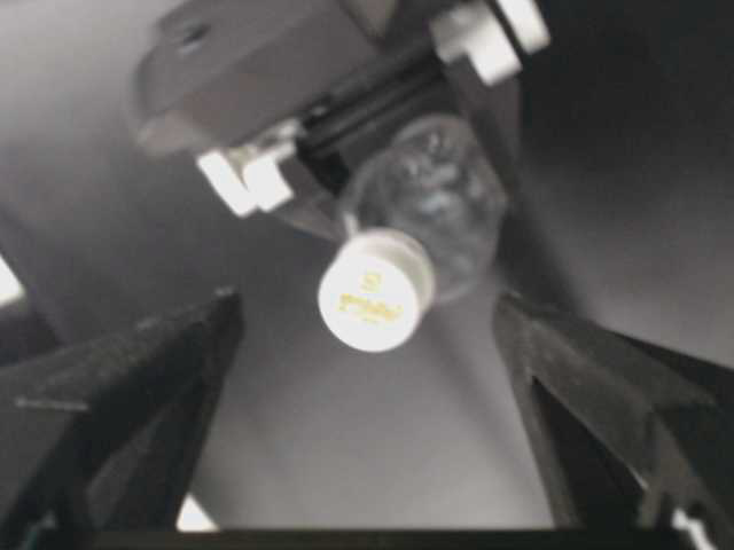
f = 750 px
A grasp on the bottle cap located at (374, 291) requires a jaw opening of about 3.1 cm.
